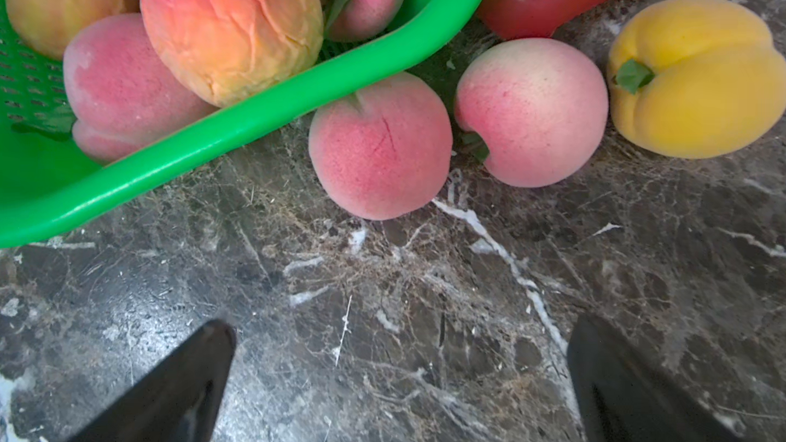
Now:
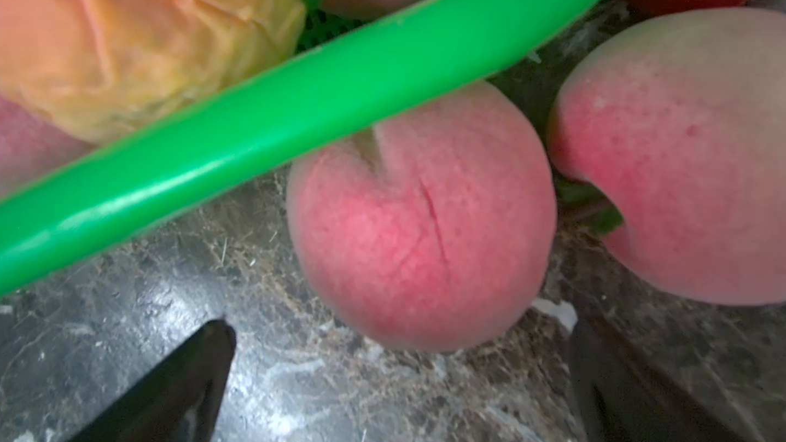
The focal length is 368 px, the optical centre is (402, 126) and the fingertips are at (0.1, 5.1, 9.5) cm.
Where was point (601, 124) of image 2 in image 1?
[472, 96]
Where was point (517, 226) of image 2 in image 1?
[427, 137]
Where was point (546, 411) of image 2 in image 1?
[459, 273]
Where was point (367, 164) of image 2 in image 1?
[357, 110]
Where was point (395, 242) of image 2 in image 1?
[371, 140]
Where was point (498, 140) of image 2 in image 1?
[418, 101]
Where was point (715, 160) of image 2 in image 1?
[513, 106]
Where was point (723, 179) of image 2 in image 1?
[516, 114]
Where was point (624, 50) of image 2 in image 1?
[484, 59]
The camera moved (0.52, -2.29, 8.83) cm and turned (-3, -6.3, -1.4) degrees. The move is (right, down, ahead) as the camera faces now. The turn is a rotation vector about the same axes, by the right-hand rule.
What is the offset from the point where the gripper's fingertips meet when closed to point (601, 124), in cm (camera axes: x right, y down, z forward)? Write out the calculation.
In image 1: (472, 96)
Lens distortion: small
Without the rotation = (472, 96) rotated by (3, 6.3, 1.4) degrees = (517, 78)
Shift in x = 517 - 601 = -84 px
Pixels from centre = 517 - 402 = 115 px
Depth = (focal length × move right - pixels from centre × move ahead) / shift = (368 × 0.52 - 115 × 8.83) / (-84) = (191.36 - 1015.45) / (-84) = -824.09 / (-84) = 9.8 cm
Right of the camera = (x - centre x) × depth / focal length = (601 - 402) × 9.8 / 368 = 5.3 cm
Down from the camera = (y - centre y) × depth / focal length = (124 - 126) × 9.8 / 368 = -0.1 cm
Offset = (right, down, depth) - fingertips = (5.3, -0.1, 9.8) - (0.1, 5.1, 9.5) = (5.2, -5.2, 0.3) cm
Would closing now pinch that exact spot? no
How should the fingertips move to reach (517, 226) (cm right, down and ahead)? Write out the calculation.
In image 1: (427, 137)
Lens distortion: small
Without the rotation = (427, 137) rotated by (3, 6.3, 1.4) degrees = (468, 119)
Shift in y = 119 - 226 = -107 px
Pixels from centre = 119 - 126 = -7 px
Depth = (focal length × move down - pixels from centre × move ahead) / shift = (368 × (-2.29) - (-7) × 8.83) / (-107) = (-842.72 - (-61.81)) / (-107) = -780.91 / (-107) = 7.3 cm
Right of the camera ≈ 2.3 cm
Down from the camera ≈ 1.8 cm
Offset = (right, down, depth) - fingertips = (2.3, 1.8, 7.3) - (0.1, 5.1, 9.5) = (2.2, -3.3, -2.2) cm
Would closing now pinch that exact spot? no
